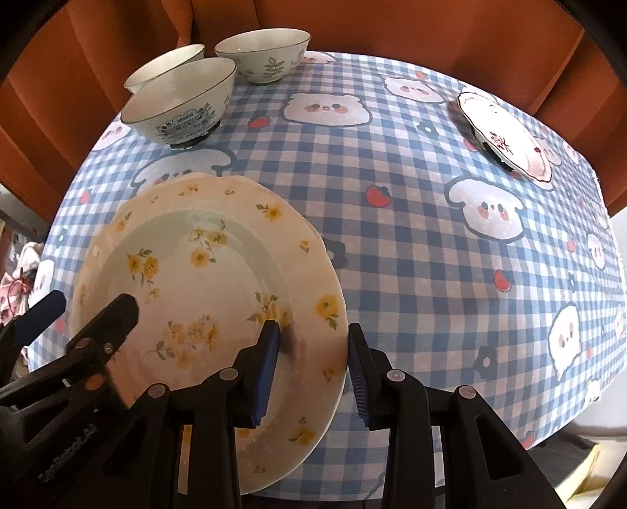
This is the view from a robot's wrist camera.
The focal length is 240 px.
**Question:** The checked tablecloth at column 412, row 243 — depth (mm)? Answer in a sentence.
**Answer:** Seen from the camera, the checked tablecloth at column 412, row 243 lies at a depth of 184 mm.

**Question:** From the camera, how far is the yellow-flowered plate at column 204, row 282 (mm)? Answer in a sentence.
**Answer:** Looking through the camera, the yellow-flowered plate at column 204, row 282 is about 150 mm away.

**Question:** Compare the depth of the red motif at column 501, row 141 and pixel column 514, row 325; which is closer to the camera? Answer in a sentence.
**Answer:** In the depth comparison of the red motif at column 501, row 141 and pixel column 514, row 325, the closer one is pixel column 514, row 325.

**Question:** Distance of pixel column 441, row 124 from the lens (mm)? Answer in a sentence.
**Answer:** Pixel column 441, row 124 appears at a camera distance of 244 mm.

